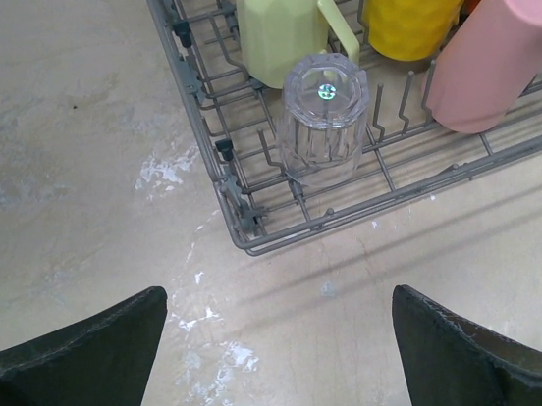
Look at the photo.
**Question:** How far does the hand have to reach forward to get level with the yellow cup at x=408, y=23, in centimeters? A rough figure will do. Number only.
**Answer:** 28

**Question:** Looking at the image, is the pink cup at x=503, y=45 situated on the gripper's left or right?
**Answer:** right

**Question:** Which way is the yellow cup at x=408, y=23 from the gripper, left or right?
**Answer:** right

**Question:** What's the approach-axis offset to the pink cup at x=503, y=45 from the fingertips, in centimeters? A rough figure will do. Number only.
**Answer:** 20

